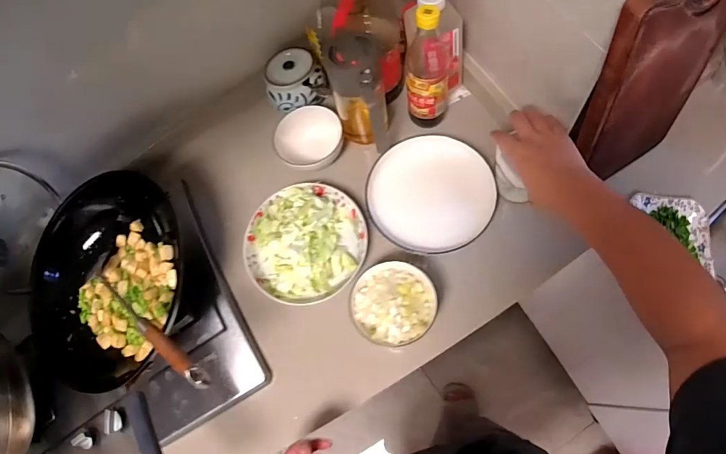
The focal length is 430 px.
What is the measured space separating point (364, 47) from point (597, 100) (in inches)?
12.41

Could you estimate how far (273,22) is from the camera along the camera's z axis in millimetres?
844

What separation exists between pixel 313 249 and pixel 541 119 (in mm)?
366

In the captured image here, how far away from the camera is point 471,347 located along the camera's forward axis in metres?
1.543

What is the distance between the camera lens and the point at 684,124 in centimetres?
217.8

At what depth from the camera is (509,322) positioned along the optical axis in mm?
1422

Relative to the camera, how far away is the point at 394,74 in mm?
689

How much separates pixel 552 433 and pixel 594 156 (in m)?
1.357

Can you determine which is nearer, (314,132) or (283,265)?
(283,265)

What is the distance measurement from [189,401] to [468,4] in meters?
0.782

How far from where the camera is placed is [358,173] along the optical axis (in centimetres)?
78.4

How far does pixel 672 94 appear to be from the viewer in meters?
0.491

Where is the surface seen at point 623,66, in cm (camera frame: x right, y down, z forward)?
(26.2, -17.3, 36.2)

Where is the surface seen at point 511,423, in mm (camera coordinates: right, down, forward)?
(586, 809, 1547)

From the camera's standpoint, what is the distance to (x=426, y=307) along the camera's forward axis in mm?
589

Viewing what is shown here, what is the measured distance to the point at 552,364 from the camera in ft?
4.386

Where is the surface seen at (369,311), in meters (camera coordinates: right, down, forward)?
(0.007, 0.113, 0.567)

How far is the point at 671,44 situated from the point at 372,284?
497 mm

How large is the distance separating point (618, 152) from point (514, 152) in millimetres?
200
